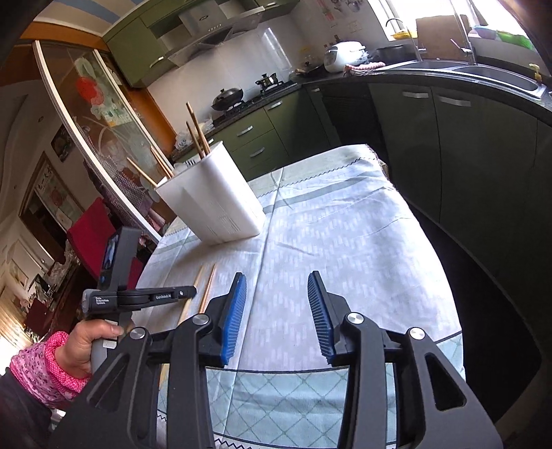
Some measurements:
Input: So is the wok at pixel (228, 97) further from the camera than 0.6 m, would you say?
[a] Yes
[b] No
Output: a
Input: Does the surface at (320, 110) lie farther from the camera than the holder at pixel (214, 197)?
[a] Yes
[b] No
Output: a
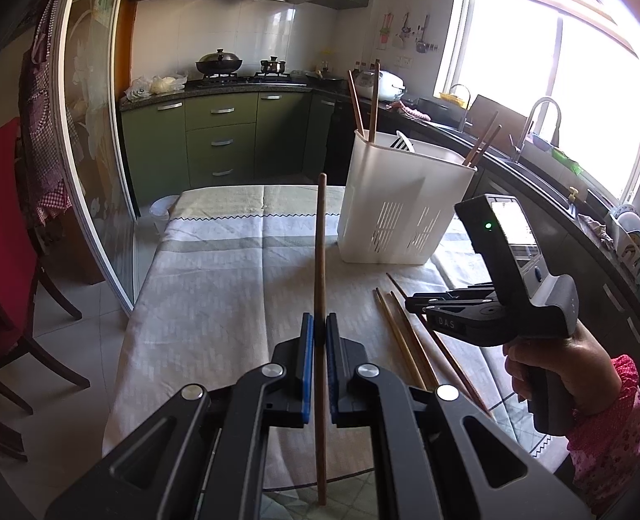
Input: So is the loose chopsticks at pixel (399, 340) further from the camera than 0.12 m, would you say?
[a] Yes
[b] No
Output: a
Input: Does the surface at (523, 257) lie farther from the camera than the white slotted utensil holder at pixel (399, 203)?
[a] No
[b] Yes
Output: a
